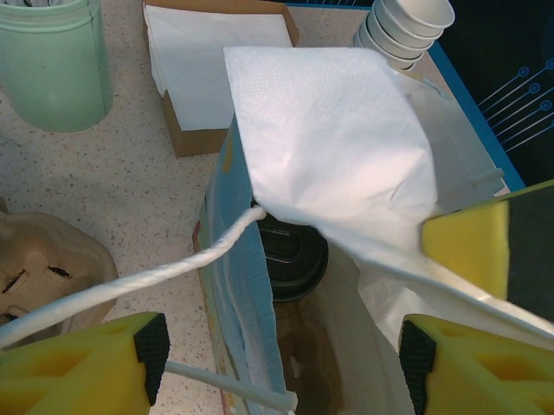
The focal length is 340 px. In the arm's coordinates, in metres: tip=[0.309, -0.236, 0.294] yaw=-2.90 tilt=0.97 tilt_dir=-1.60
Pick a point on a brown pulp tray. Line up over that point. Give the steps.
Brown pulp tray: pixel (43, 268)
Where the gripper would land: (256, 336)
Error right in the image ≈ -0.126 m
Error up in the image ≈ 0.064 m
Image right, in the arm's axes = (cos(yaw), sin(yaw)) = (cos(-2.90), sin(-2.90)) = (-0.971, -0.239)
Image up, in the arm's axes = (-sin(yaw), cos(yaw)) = (0.239, -0.971)
Move = error right × image right + error up × image up = -0.126 × (-0.971, -0.239) + 0.064 × (0.239, -0.971) = (0.138, -0.032) m
New position = tip + move = (0.309, -0.236) + (0.138, -0.032) = (0.447, -0.268) m
Length of the move = √(0.138² + (-0.032)²) = 0.142 m
Already lined up (within 0.02 m)? 0.142 ≥ 0.02, so no
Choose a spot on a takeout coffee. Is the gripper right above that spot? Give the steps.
Takeout coffee: pixel (294, 251)
Where the gripper would land: (256, 336)
Error right in the image ≈ 0.066 m
Error up in the image ≈ 0.074 m
Image right, in the arm's axes = (cos(yaw), sin(yaw)) = (cos(-2.90), sin(-2.90)) = (-0.971, -0.239)
Image up, in the arm's axes = (-sin(yaw), cos(yaw)) = (0.239, -0.971)
Move = error right × image right + error up × image up = 0.066 × (-0.971, -0.239) + 0.074 × (0.239, -0.971) = (-0.046, -0.088) m
New position = tip + move = (0.309, -0.236) + (-0.046, -0.088) = (0.263, -0.324) m
Length of the move = √((-0.046)² + (-0.088)²) = 0.099 m
Lined up (within 0.02 m)? 0.099 ≥ 0.02, so no
